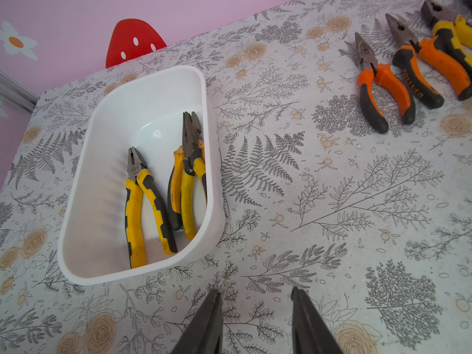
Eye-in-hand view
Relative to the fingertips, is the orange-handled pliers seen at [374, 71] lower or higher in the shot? Higher
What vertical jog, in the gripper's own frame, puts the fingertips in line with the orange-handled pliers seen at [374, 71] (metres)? Up 0.093 metres
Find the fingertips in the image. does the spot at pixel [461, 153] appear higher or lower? Higher
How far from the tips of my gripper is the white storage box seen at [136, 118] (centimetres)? About 31.2 centimetres
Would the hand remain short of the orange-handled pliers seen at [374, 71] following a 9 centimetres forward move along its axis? Yes
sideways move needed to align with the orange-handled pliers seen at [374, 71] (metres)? Right 0.144 metres
